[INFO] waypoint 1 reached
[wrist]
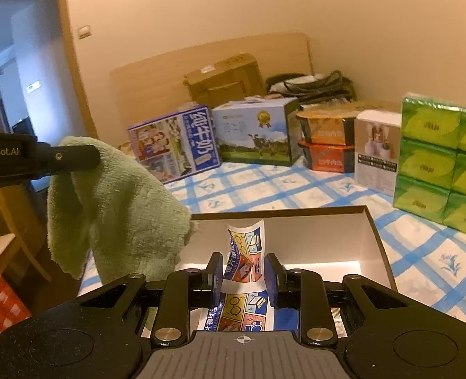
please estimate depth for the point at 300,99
approximately 1.225 m
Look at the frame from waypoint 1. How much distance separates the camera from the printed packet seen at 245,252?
approximately 0.146 m
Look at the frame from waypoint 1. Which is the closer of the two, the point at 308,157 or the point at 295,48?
the point at 308,157
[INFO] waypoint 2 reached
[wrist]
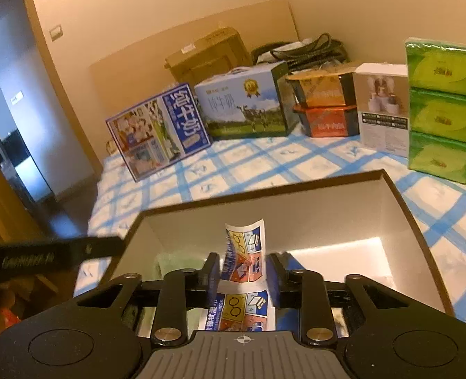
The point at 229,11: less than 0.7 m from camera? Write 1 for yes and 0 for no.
0
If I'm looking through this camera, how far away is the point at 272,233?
approximately 0.350 m
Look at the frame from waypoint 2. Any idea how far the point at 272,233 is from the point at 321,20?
approximately 1.439 m
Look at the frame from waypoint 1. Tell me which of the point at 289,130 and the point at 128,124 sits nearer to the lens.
the point at 289,130
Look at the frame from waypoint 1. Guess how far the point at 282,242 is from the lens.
approximately 0.412 m
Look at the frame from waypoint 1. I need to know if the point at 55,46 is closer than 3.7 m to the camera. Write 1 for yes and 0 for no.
1
